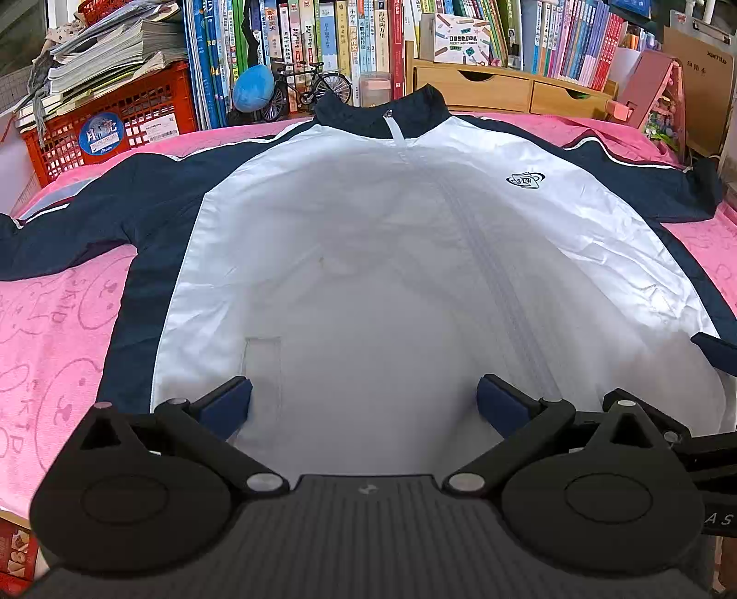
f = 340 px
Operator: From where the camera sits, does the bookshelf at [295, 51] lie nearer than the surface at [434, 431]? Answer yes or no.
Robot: No
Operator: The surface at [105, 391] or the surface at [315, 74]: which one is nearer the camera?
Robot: The surface at [105, 391]
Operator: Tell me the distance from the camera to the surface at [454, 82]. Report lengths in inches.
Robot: Roughly 19.4 inches
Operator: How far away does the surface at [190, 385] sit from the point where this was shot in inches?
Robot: Roughly 5.5 inches
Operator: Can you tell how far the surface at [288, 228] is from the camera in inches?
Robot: Roughly 8.9 inches
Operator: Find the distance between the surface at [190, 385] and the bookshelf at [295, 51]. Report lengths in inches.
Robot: Roughly 21.6 inches
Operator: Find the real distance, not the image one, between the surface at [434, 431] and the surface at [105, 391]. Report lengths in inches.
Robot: Roughly 6.3 inches
